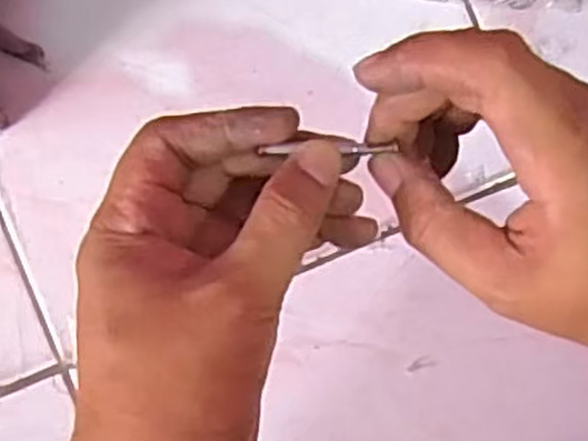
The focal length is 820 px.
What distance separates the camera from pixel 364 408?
1.587 feet

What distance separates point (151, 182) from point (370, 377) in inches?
10.05

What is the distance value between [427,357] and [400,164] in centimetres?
23.5

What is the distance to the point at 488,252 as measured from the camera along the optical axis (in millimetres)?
262

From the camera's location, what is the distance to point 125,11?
18.94 inches

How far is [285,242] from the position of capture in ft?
0.840

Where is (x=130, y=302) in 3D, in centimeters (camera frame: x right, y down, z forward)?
(-4.9, 2.5, 25.1)

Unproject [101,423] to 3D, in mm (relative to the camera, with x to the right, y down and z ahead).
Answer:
(-55, 59, 242)

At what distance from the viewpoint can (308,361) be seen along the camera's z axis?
0.480 meters

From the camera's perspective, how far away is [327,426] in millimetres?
482

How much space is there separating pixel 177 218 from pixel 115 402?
6.4 cm

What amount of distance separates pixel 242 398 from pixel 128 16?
301mm

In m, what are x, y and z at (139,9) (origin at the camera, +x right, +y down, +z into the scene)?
(-0.089, -0.123, 0.480)

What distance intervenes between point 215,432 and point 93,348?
4.5 cm

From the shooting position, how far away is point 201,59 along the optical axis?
478 mm

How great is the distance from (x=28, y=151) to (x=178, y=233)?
239 millimetres

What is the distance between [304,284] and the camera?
18.93 inches

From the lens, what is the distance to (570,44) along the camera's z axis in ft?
1.589
